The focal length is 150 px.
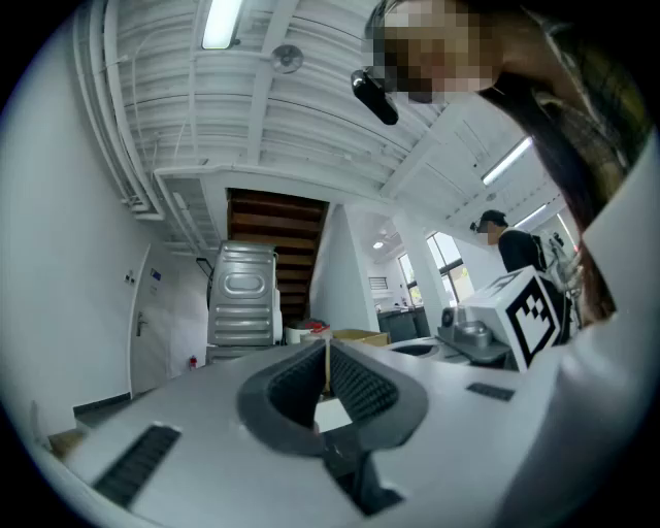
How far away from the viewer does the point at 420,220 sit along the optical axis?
2253 mm

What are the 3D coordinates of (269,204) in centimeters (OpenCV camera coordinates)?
(-72.7, -71.5, 172.0)

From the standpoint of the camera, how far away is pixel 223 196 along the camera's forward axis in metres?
1.437

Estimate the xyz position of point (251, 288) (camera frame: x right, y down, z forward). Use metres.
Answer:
(-0.600, 0.178, 1.092)

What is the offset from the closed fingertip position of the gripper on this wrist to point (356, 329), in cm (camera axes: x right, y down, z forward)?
(23.9, 57.7, 132.6)

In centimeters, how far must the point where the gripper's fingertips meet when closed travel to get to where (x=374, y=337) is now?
105.0

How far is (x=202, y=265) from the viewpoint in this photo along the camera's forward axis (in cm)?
245.3

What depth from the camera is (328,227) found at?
2212 millimetres

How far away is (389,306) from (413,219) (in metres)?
3.095

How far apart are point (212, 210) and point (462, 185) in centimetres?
368.4

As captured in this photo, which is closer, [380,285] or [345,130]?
[345,130]

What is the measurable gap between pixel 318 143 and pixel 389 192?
3.552ft

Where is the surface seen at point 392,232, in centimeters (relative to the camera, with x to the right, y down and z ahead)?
(129.5, -67.7, 311.7)

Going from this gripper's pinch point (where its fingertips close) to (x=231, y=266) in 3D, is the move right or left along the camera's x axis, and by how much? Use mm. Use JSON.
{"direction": "left", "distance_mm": 778}

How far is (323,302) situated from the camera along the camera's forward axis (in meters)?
2.294

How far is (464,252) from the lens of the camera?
419.0 cm

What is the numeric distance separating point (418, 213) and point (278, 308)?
238.9 centimetres

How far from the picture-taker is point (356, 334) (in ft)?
4.362

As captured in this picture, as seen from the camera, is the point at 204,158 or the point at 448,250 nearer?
the point at 204,158

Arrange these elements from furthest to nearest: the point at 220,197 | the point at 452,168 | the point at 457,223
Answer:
the point at 457,223 → the point at 452,168 → the point at 220,197

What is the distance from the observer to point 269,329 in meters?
1.025

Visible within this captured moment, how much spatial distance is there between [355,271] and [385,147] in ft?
4.661

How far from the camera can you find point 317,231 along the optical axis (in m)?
2.108

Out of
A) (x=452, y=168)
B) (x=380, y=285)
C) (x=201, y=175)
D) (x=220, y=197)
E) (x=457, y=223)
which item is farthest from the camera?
(x=380, y=285)

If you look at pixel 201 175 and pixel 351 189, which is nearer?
pixel 201 175

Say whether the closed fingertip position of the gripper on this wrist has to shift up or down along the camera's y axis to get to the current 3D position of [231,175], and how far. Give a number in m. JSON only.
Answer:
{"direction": "up", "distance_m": 0.915}

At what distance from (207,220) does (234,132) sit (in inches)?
56.40
